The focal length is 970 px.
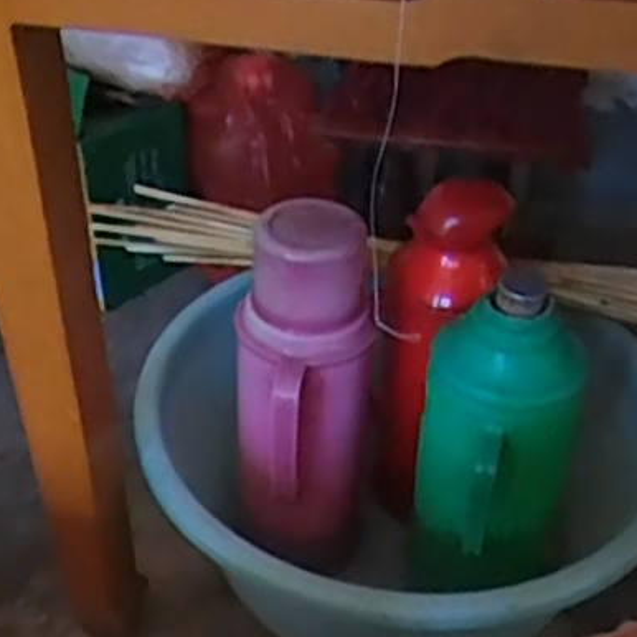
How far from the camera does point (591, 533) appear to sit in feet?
2.597

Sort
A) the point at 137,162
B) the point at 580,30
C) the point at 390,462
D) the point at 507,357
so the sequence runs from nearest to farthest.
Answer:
the point at 580,30, the point at 507,357, the point at 390,462, the point at 137,162

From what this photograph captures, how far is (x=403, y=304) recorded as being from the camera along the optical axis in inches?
33.37

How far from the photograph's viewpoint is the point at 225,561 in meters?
0.721

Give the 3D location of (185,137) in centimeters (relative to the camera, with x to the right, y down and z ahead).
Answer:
(-17.2, -23.4, 126.7)

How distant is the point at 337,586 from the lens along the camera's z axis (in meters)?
0.680

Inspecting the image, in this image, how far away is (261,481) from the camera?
83.1 centimetres

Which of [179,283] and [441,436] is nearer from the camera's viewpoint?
[441,436]

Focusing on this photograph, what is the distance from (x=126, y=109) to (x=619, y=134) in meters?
0.587

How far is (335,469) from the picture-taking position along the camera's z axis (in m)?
0.818

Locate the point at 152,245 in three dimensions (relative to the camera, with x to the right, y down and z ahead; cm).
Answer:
(-17.1, -7.5, 100.1)

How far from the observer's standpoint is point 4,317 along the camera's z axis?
2.126 ft

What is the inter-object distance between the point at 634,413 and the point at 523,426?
0.168 metres

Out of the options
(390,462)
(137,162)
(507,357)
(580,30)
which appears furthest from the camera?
(137,162)

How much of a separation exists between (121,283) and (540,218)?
21.28 inches

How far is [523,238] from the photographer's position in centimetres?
129.0

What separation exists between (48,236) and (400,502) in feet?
1.668

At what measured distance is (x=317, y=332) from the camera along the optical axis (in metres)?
0.752

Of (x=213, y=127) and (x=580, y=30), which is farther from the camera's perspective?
(x=213, y=127)

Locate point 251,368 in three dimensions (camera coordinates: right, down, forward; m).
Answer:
(-0.055, 0.041, 0.790)

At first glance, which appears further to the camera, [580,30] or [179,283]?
[179,283]

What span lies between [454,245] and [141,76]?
543 mm
